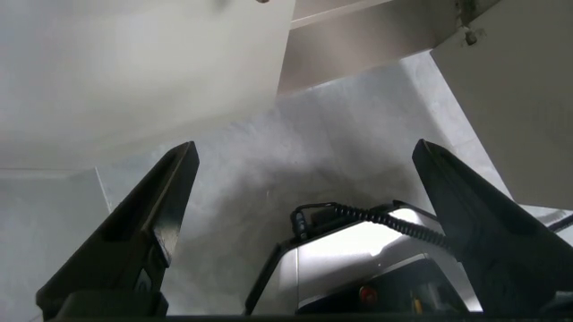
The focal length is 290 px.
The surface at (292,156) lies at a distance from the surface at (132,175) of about 0.39 metres.
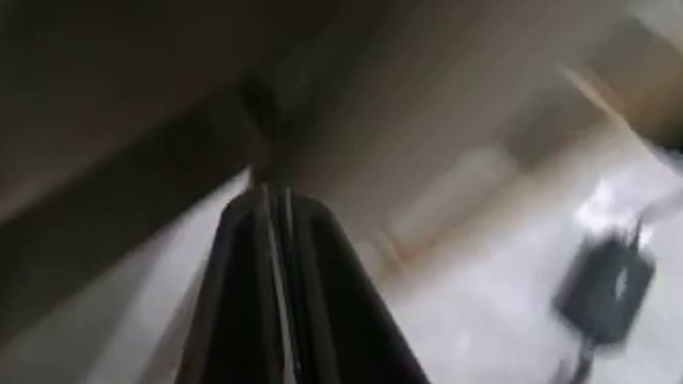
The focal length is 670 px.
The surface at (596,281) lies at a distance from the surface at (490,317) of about 0.25 metres.
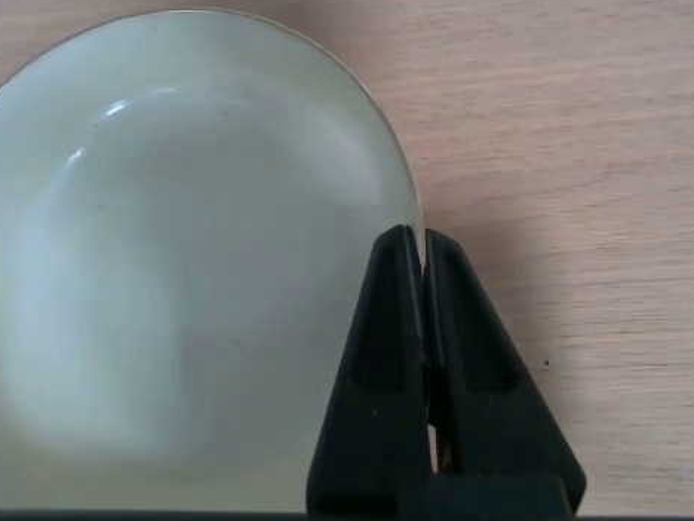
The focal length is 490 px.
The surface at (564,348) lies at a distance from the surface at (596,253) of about 0.03 metres.
